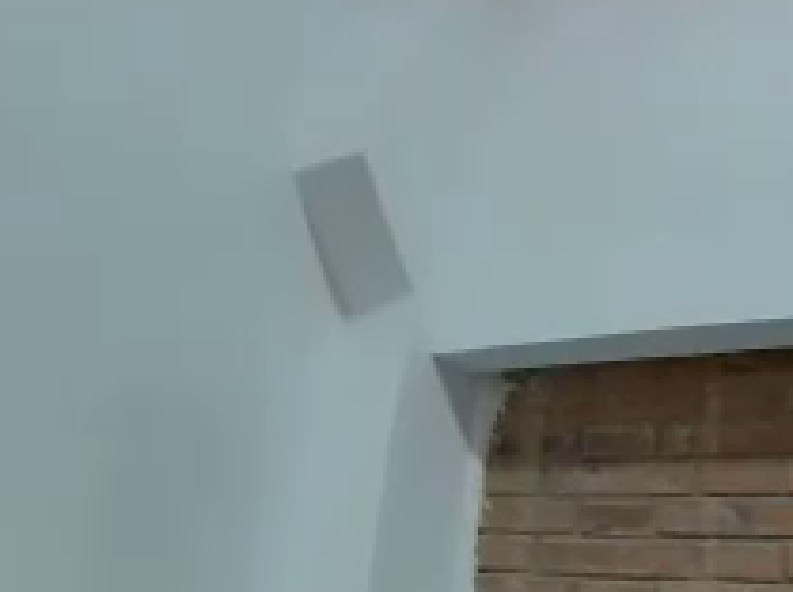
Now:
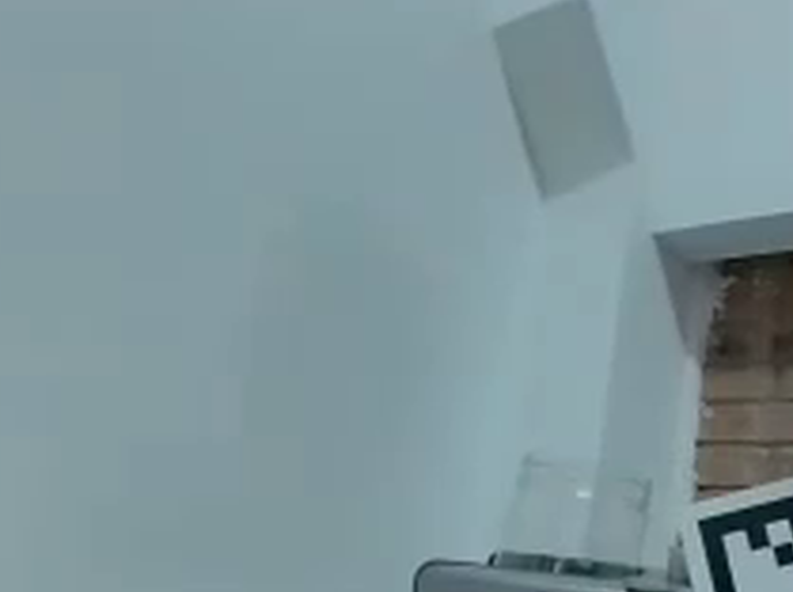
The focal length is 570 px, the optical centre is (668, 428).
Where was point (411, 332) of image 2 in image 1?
[221, 455]
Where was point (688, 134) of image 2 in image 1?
[467, 262]
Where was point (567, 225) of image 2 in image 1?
[360, 348]
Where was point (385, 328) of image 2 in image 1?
[198, 455]
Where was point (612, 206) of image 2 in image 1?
[393, 333]
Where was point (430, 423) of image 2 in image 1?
[240, 528]
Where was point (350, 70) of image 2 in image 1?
[162, 240]
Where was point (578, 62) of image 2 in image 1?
[363, 209]
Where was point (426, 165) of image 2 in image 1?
[231, 310]
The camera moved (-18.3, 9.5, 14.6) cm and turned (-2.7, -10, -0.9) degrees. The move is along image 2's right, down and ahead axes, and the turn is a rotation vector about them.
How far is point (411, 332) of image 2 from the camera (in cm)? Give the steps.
Match in image 1: (221, 455)
Lens distortion: too large to triangulate
Estimated depth: about 55.5 cm
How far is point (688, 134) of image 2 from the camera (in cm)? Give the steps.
Match in image 1: (467, 262)
Lens distortion: too large to triangulate
Estimated depth: about 71.4 cm
